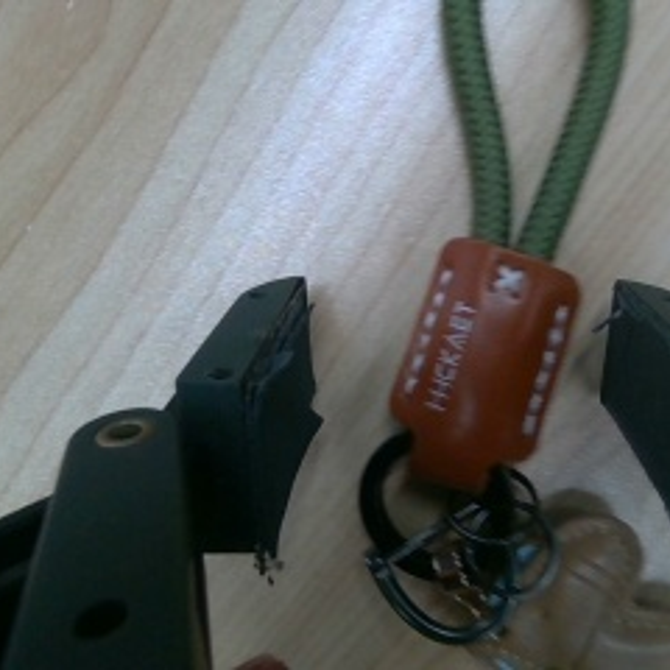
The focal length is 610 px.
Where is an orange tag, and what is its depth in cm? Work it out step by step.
Position in the image: (489, 341)
Edge pixels: (443, 485), (515, 253)
Apparent span = √((515 − 443)² + (485 − 253)²) = 243 px
True span ≈ 4.2 cm
Distance from the camera = focal length × true span ÷ apparent span = 610 × 4.2 ÷ 243 = 10.5 cm
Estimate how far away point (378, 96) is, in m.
0.110
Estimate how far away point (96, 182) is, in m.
0.109
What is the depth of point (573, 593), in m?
0.110
